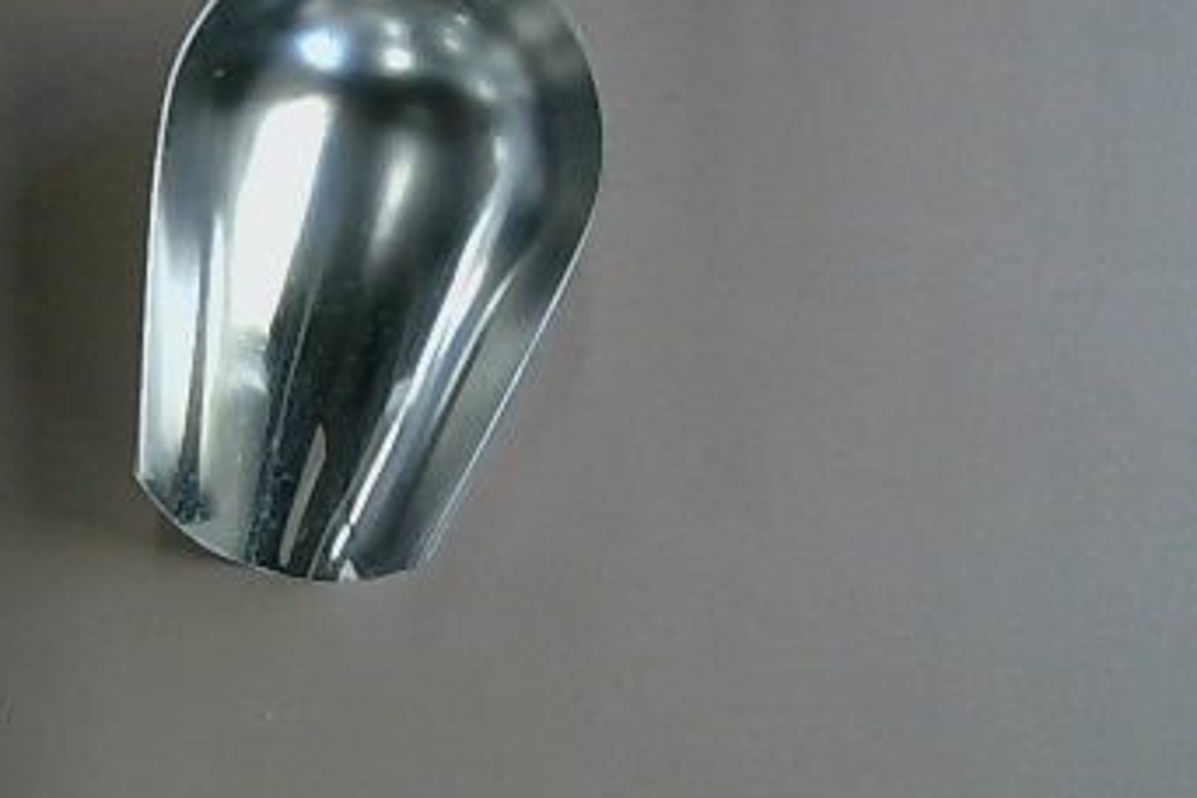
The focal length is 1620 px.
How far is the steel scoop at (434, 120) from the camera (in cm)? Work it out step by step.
True size ~ 9.4 cm
Opposite edges: (170, 87), (601, 141)
Size in pixels = sqrt((601 - 170)**2 + (141 - 87)**2) = 434 px
Depth = focal length * true size / size in pixels = 1620 * 9.4 / 434 = 35.1 cm
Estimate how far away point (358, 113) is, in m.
0.37
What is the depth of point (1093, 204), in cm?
39.4
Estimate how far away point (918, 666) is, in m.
0.39
